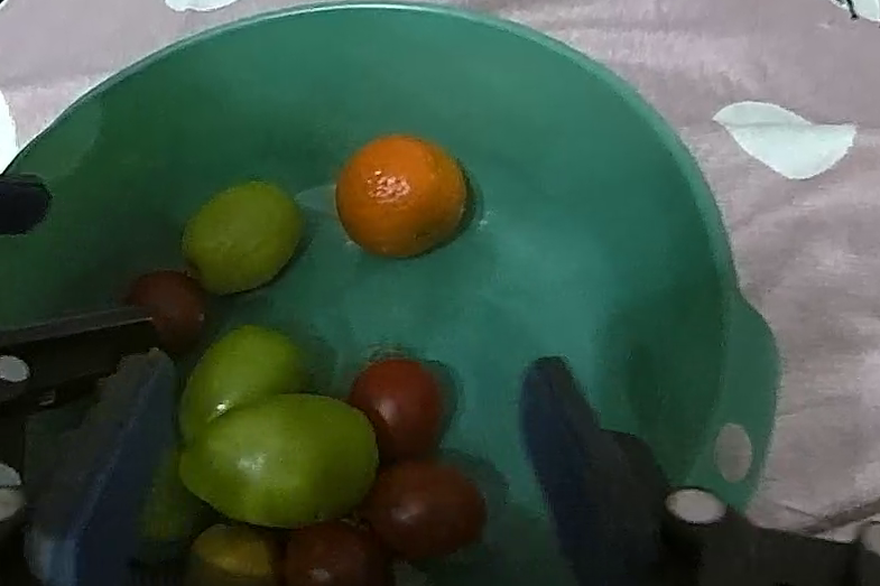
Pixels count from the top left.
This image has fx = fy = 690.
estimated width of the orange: 44 millimetres
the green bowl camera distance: 208 millimetres
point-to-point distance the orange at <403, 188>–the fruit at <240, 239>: 57 millimetres
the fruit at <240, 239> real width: 42 millimetres
